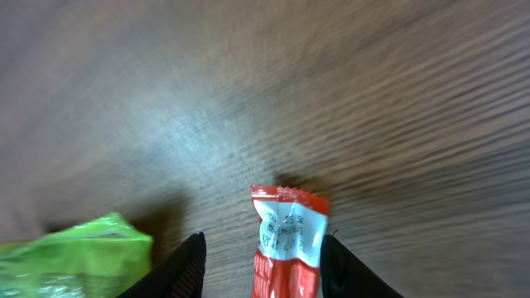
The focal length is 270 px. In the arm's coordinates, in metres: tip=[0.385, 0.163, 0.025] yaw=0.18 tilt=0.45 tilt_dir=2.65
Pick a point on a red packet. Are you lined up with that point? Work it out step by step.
Red packet: pixel (293, 210)
Going straight down, the gripper lands at: (274, 230)
Error right in the picture: about 0.008 m
Error up in the picture: about 0.009 m
Picture right, in the arm's axes = (cos(yaw), sin(yaw)) = (cos(0.18), sin(0.18)) = (0.984, 0.179)
Picture up, in the arm's axes = (-sin(yaw), cos(yaw)) = (-0.179, 0.984)
Move = error right * picture right + error up * picture up = 0.008 * (0.984, 0.179) + 0.009 * (-0.179, 0.984) = (0.006, 0.010) m
New position = tip + move = (0.385, 0.163) + (0.006, 0.010) = (0.391, 0.173) m
Length of the move = sqrt(0.006^2 + 0.010^2) = 0.012 m
Lined up (within 0.02 m)? 0.012 < 0.02, so yes
